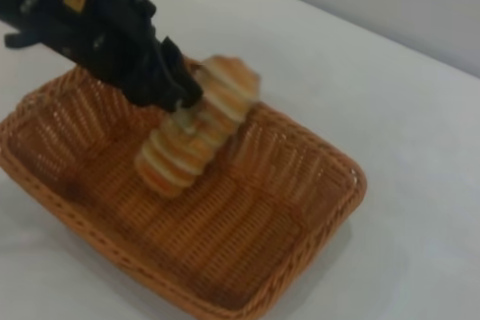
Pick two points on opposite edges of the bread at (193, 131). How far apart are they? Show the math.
True size ≈ 15.0 cm
Edges: (151, 189), (243, 63)
Apparent size = √((243 − 151)² + (189 − 63)²) = 156 px
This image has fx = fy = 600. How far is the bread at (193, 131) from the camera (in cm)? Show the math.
Distance = focal length × true size / apparent size = 600 × 15.0 / 156 = 57.7 cm
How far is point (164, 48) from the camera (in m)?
0.473
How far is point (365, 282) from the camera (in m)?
0.579
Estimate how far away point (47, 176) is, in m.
0.583
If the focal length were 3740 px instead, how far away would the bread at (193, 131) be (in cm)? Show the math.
Distance = focal length × true size / apparent size = 3740 × 15.0 / 156 = 359.6 cm
